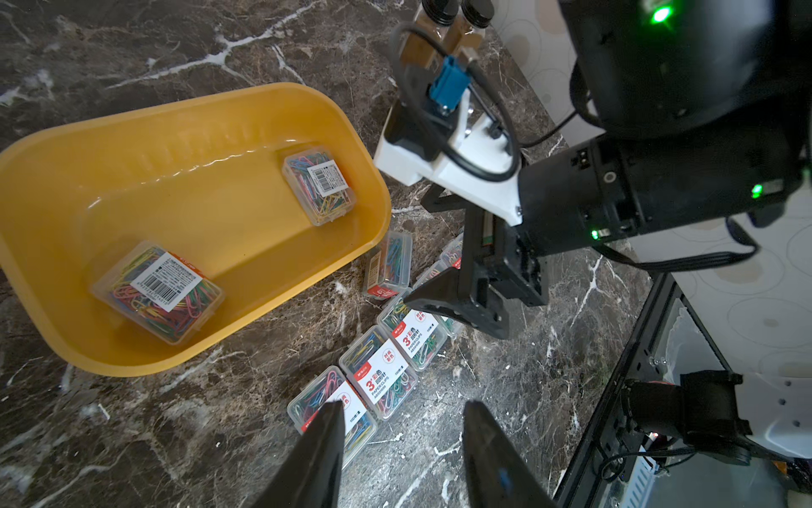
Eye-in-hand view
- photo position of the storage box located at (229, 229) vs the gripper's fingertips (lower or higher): Higher.
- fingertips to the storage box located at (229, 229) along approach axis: 18.4 cm.
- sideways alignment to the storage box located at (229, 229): Left 16.1 cm.
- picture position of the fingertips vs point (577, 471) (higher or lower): Higher.
